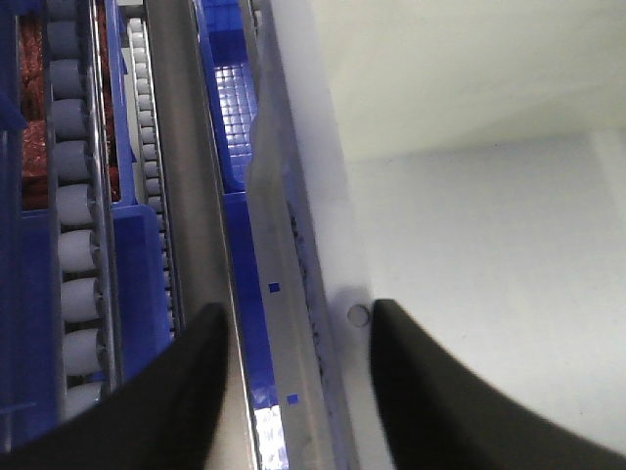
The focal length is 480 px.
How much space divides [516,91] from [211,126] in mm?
219

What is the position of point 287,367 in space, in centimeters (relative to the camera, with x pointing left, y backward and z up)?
(0.9, -33.2, -10.6)

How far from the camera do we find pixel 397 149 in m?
0.376

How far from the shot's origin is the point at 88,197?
0.379 metres

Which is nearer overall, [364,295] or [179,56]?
[364,295]

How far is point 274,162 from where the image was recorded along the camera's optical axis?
26.8cm

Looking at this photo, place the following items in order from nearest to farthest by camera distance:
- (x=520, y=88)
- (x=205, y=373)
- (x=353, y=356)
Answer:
(x=205, y=373)
(x=353, y=356)
(x=520, y=88)

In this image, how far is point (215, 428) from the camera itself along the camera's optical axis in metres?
0.105

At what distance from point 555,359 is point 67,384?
1.147 ft

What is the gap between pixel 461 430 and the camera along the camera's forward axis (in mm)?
67

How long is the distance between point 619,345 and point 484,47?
26.0 cm

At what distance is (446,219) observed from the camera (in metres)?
0.383

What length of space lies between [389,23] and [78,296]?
279 mm

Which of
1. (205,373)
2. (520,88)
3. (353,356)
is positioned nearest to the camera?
(205,373)

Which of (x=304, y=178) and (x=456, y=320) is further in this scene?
(x=456, y=320)

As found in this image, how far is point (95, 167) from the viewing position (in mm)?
390

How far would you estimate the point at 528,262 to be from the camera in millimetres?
380

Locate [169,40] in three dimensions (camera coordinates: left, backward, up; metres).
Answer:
(0.103, -0.386, 0.136)

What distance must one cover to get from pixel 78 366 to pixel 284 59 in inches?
11.06

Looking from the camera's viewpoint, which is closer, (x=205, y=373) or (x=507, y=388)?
(x=205, y=373)

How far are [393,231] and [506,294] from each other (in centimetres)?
9.7

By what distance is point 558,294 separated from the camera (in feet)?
1.228

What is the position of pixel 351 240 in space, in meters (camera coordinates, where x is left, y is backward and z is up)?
(-0.015, -0.137, -0.008)
